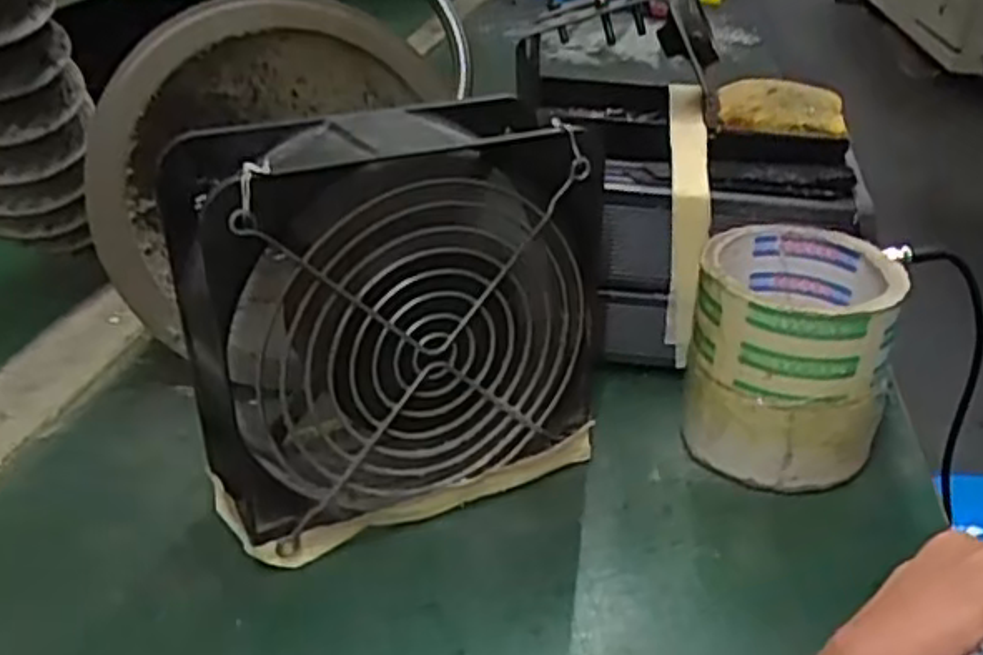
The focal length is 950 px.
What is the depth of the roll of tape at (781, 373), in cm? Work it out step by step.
Edge pixels: (795, 225), (795, 491)
Actual span ≈ 12.1 cm
Span in the image = 491 − 225 = 266 px
Distance from the camera = focal length × actual span ÷ span in the image = 950 × 12.1 ÷ 266 = 43.2 cm
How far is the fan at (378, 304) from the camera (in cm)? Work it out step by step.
Edge pixels: (292, 121), (292, 569)
Actual span ≈ 17.4 cm
Span in the image = 569 − 121 = 448 px
Distance from the camera = focal length × actual span ÷ span in the image = 950 × 17.4 ÷ 448 = 36.9 cm
